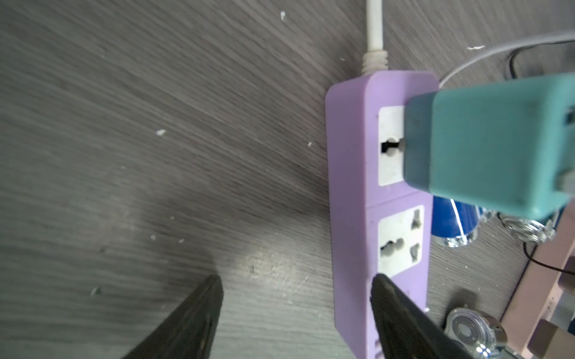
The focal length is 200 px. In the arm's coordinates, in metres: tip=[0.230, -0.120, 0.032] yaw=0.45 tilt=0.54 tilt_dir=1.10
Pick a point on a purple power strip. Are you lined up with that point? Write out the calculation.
Purple power strip: at (348, 192)
Where the gripper would land: (278, 265)
Error right in the image ≈ 0.029 m
Error up in the image ≈ 0.040 m
Image right, in the arm's axes = (cos(yaw), sin(yaw)) = (cos(0.45), sin(0.45)) = (0.900, 0.435)
Image up, in the arm's axes = (-sin(yaw), cos(yaw)) = (-0.435, 0.900)
Move = error right × image right + error up × image up = 0.029 × (0.900, 0.435) + 0.040 × (-0.435, 0.900) = (0.009, 0.049) m
New position = tip + move = (0.230, -0.120) + (0.009, 0.049) = (0.239, -0.071) m
Length of the move = √(0.009² + 0.049²) = 0.050 m
Lined up (within 0.02 m)? 0.050 ≥ 0.02, so no
